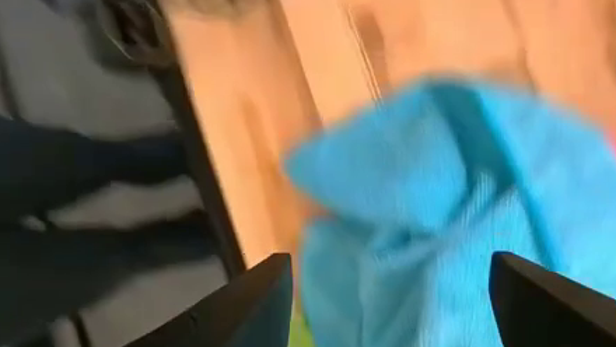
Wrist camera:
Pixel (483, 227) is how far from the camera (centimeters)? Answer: 19.5 centimeters
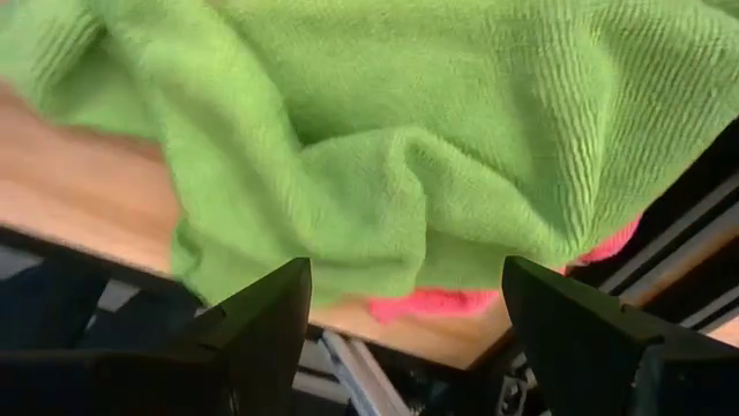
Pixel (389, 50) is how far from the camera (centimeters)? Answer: 12.7 centimeters
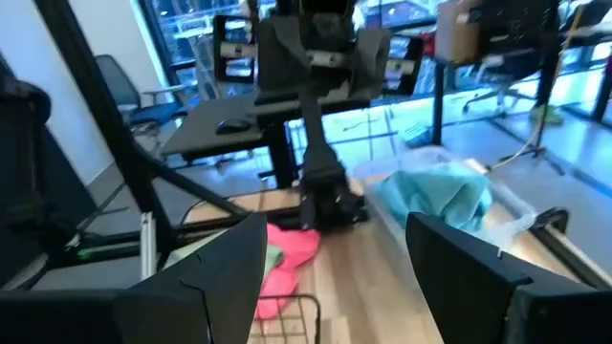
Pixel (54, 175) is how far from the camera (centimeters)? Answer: 221.7 centimeters
